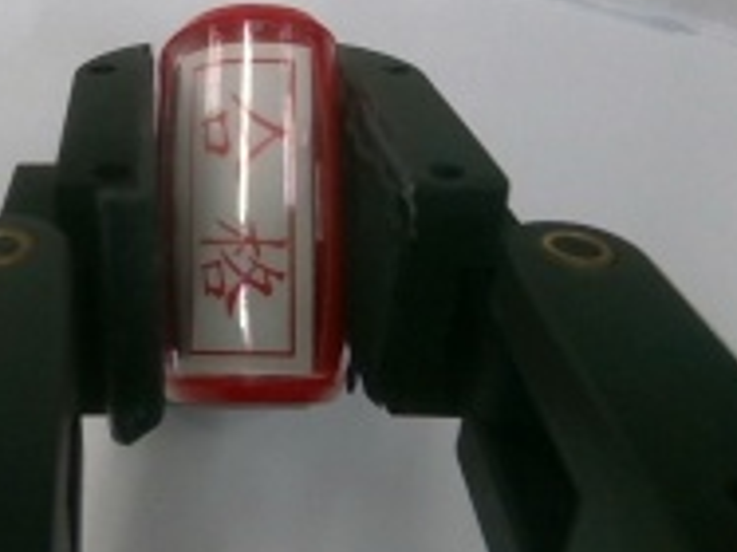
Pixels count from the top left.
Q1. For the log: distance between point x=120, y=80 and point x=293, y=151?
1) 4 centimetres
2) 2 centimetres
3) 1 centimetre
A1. 2

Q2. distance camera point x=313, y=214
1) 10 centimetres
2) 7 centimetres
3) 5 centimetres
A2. 1

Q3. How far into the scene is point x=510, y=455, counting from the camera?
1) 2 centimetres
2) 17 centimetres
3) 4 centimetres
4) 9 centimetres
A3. 4

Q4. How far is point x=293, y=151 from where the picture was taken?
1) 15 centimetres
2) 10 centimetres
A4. 2

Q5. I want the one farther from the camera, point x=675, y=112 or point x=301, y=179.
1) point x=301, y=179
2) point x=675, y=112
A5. 2

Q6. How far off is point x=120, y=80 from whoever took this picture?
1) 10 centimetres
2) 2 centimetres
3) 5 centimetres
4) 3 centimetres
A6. 1

